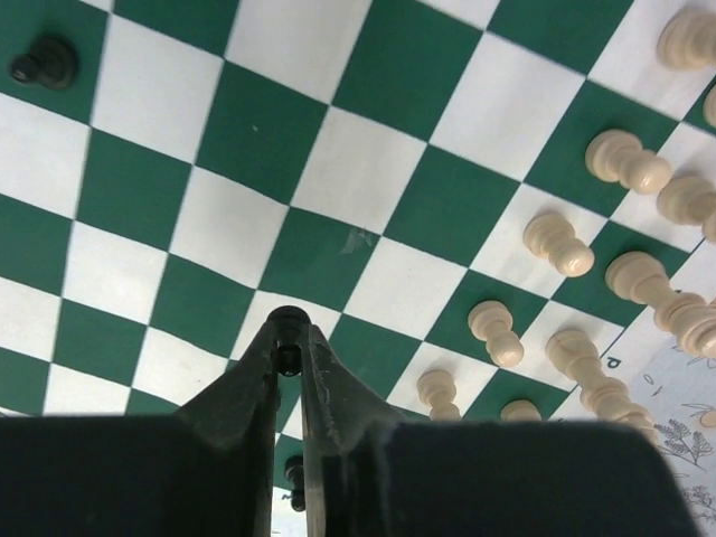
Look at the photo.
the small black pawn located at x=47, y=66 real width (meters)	0.018
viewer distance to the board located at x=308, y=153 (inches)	6.6
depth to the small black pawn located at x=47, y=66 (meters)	0.146
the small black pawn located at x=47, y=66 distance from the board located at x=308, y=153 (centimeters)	8.5
